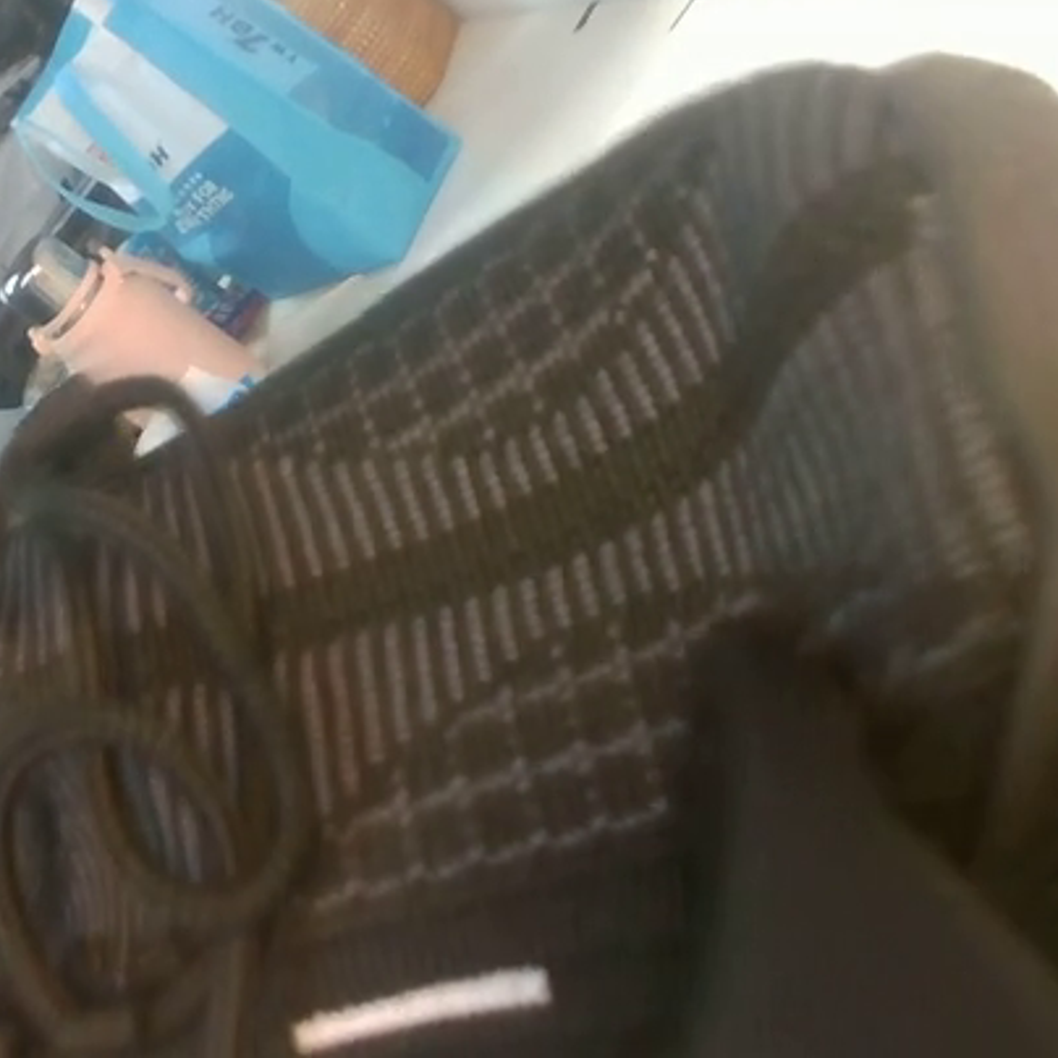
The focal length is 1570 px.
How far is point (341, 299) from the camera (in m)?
1.225
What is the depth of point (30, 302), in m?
1.143
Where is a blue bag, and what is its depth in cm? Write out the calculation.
Pixel: (252, 142)
Edges: (66, 21), (390, 260)
Size in the image = √((390 - 66)² + (260 - 21)²) = 403 px
Real size ≈ 28.4 cm
Distance from the camera = focal length · real size / size in the image = 1570 · 28.4 / 403 = 110.6 cm
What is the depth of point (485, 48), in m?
1.290
